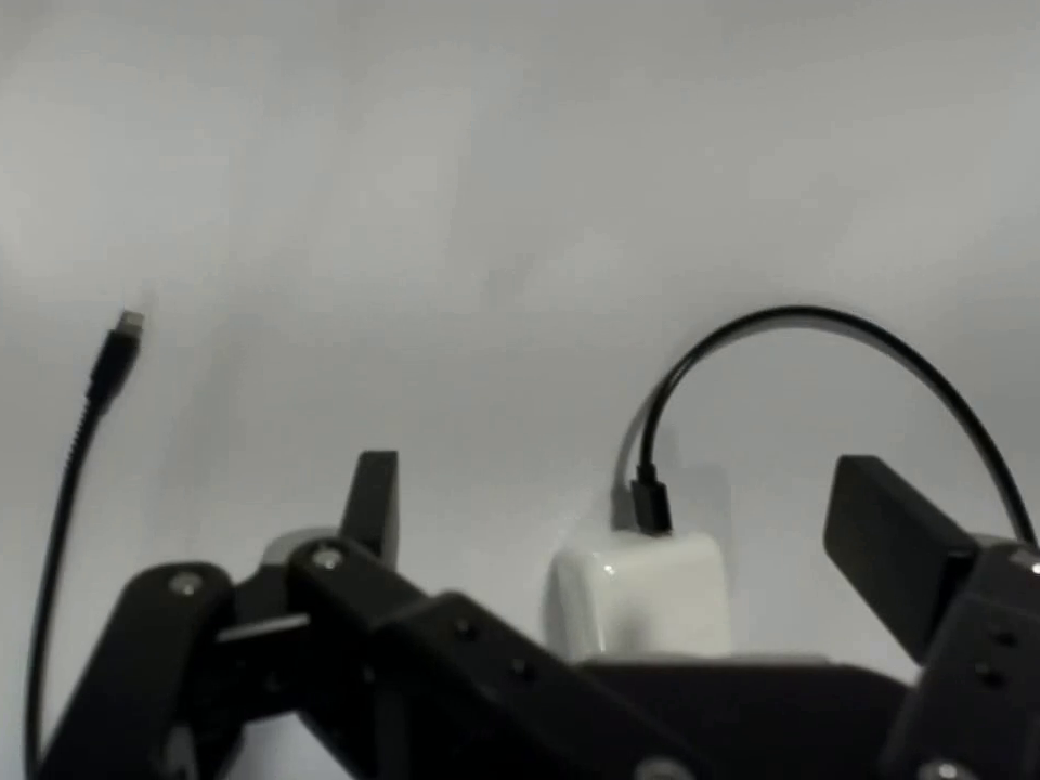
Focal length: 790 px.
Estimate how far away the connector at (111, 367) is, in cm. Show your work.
Real size ≈ 2.7 cm
Endpoints: (95, 403), (137, 312)
Size in the image = sqrt((137 - 95)^2 + (403 - 312)^2) = 100 px
Depth = focal length * real size / size in the image = 790 * 2.7 / 100 = 21.3 cm
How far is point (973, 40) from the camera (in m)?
0.29
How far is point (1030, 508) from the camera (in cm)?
29.6
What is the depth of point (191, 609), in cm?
10.1
